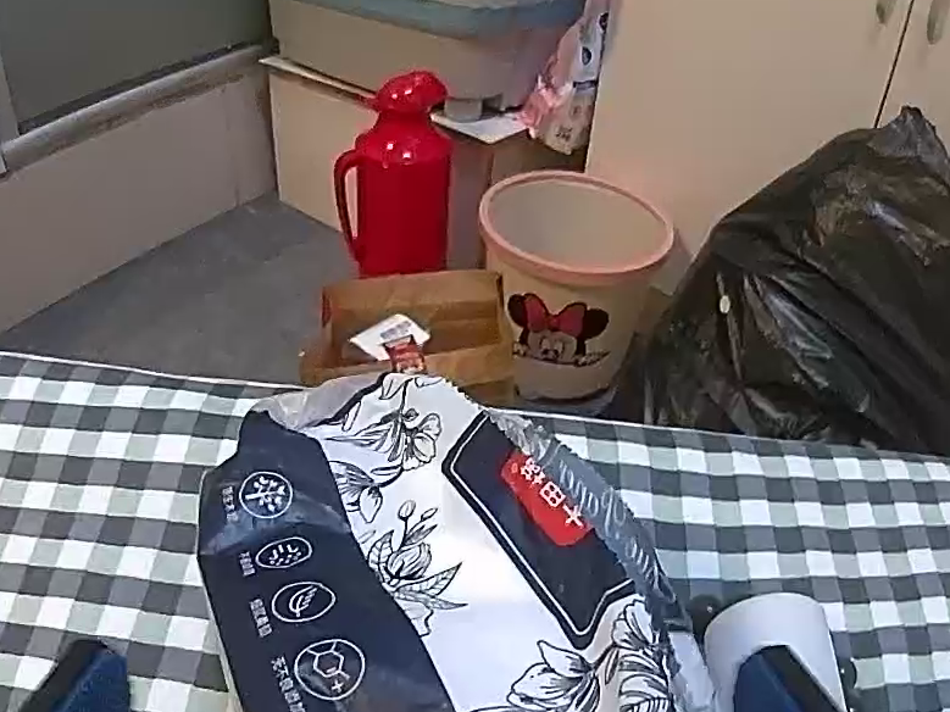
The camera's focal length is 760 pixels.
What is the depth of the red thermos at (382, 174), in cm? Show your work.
Real span: about 14.7 cm
Opposite edges: (332, 174), (453, 174)
Apparent span = 453 - 332 = 121 px
Depth = focal length * real span / apparent span = 760 * 14.7 / 121 = 92.3 cm
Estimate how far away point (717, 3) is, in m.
0.68
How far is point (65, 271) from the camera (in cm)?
109.2
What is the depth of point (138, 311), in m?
1.10
